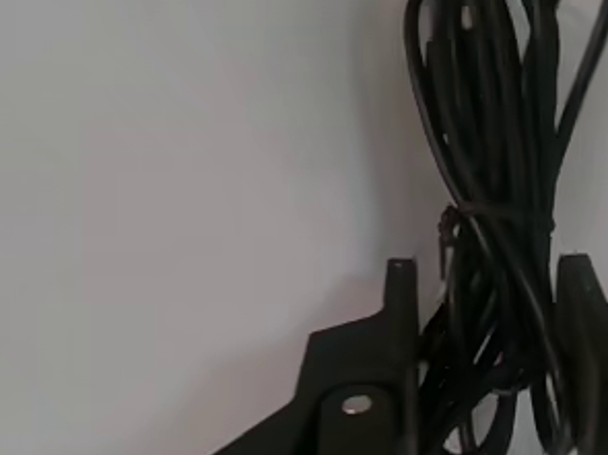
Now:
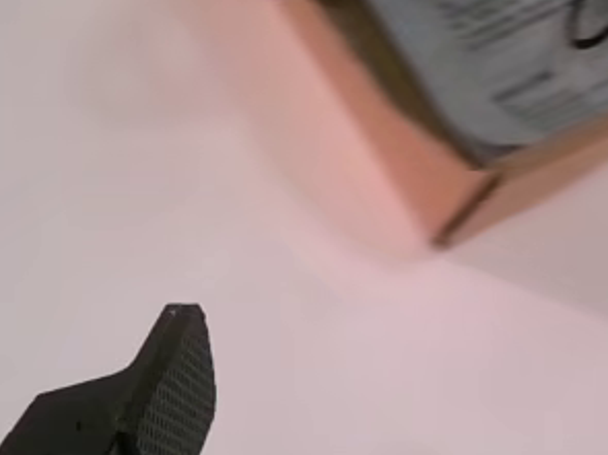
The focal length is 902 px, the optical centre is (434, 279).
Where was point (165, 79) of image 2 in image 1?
out of view
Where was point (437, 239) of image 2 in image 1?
out of view
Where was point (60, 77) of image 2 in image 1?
out of view
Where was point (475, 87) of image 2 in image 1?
out of view
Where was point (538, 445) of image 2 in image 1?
out of view
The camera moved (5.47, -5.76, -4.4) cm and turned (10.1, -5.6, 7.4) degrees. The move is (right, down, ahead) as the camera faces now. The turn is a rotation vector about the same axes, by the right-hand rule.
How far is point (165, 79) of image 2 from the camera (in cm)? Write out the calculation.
Match in image 1: out of view, so can't triangulate
Depth ≈ 25.8 cm
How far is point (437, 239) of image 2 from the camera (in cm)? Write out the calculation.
Match in image 1: out of view, so can't triangulate
Depth ≈ 26.4 cm
